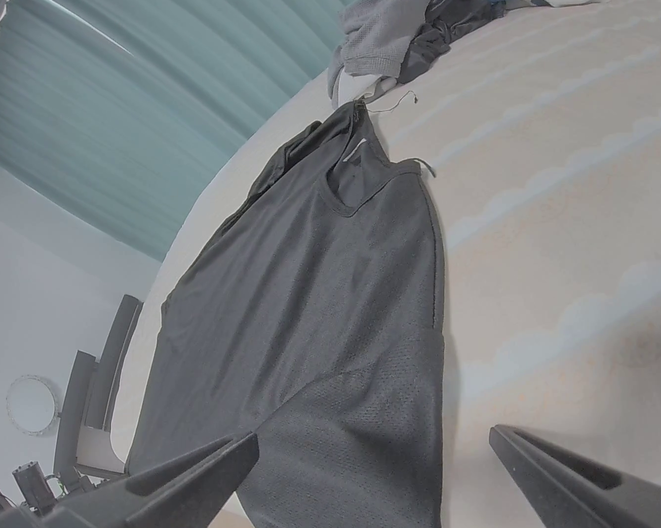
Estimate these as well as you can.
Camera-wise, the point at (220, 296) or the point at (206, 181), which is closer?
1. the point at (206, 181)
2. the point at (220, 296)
2. the point at (220, 296)
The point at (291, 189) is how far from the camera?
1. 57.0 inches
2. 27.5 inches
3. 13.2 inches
3. 13.2 inches
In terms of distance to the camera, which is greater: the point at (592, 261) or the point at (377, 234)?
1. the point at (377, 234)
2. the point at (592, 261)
1. the point at (377, 234)
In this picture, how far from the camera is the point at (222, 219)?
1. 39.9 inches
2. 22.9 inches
2. 22.9 inches
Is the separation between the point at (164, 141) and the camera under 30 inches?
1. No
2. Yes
1. No
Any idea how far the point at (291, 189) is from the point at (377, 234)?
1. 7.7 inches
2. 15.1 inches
1. 7.7 inches
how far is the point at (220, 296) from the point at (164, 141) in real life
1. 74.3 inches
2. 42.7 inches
1. 74.3 inches
